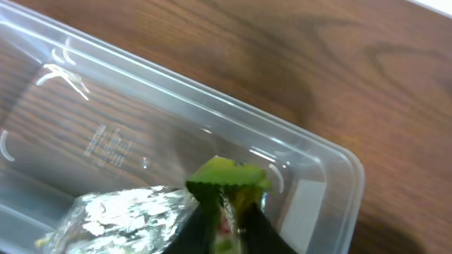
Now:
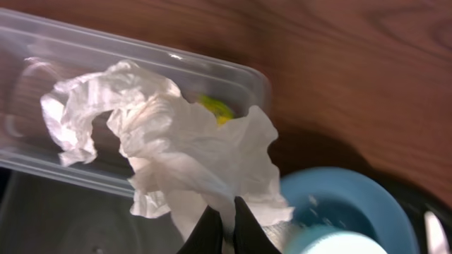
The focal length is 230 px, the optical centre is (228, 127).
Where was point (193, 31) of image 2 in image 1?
[247, 68]
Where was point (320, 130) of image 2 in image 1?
[381, 215]
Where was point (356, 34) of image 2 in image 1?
[431, 106]
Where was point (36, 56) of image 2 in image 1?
[57, 64]
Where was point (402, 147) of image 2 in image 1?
out of view
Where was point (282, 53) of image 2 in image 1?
[346, 114]
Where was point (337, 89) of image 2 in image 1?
[405, 167]
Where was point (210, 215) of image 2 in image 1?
on the gripper
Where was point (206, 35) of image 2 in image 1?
[261, 76]
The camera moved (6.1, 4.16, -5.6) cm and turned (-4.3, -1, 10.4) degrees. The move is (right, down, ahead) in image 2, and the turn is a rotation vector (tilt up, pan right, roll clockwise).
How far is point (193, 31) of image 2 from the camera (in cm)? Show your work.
In image 1: (247, 68)
Lens distortion: small
Corrected for the turn = (247, 68) rotated by (4.3, 1, -10.4) degrees = (239, 46)
Shift in x = 239 - 193 = 46 px
Pixels from centre = 239 - 228 = 11 px
Depth = (focal length × move right - pixels from centre × move ahead) / shift = (230 × 6.1 - 11 × (-5.6)) / 46 = (1403 - (-61.6)) / 46 = 1464.6 / 46 = 31.8 cm
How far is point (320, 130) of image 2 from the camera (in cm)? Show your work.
In image 1: (381, 215)
Lens distortion: small
Corrected for the turn = (381, 215) rotated by (4.3, 1, -10.4) degrees = (395, 168)
Shift in x = 395 - 320 = 75 px
Pixels from centre = 395 - 228 = 167 px
Depth = (focal length × move right - pixels from centre × move ahead) / shift = (230 × 6.1 - 167 × (-5.6)) / 75 = (1403 - (-935.2)) / 75 = 2338.2 / 75 = 31.2 cm
